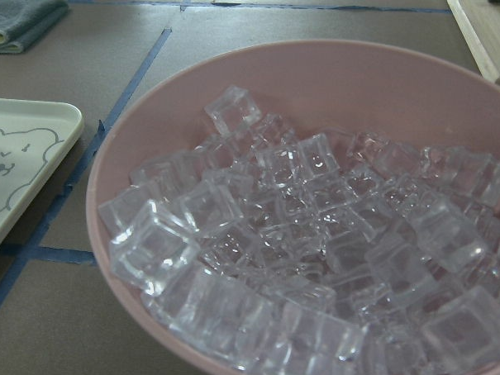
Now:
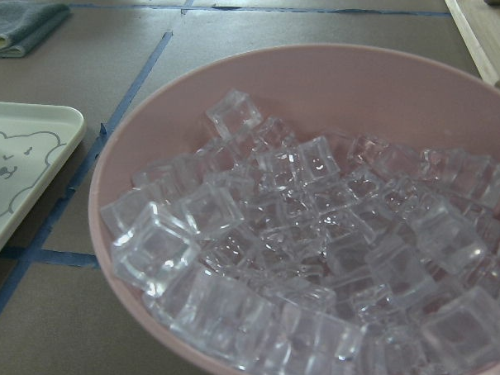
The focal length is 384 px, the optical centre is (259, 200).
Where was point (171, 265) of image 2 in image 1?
[170, 264]
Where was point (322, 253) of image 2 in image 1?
[322, 251]
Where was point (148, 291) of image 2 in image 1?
[147, 290]
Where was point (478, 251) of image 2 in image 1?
[478, 250]
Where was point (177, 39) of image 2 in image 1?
[176, 35]
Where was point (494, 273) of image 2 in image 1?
[495, 272]
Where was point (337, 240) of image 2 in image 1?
[337, 238]
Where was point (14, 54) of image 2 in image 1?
[12, 51]
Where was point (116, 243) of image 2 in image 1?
[114, 241]
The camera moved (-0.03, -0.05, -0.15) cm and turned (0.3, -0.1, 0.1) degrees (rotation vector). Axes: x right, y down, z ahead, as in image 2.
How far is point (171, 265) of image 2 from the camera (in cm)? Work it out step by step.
In image 1: (170, 264)
Lens distortion: small
Without the rotation = (170, 264) rotated by (-0.3, 0.1, -0.1) degrees = (171, 266)
Shift in y = 266 - 265 = 1 px, too small to triangulate
Estimated depth ~ 15.8 cm
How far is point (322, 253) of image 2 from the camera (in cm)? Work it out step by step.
In image 1: (322, 251)
Lens distortion: small
Without the rotation = (322, 251) rotated by (-0.3, 0.1, -0.1) degrees = (323, 253)
Shift in x = 323 - 322 = 1 px, too small to triangulate
Estimated depth ~ 18.4 cm
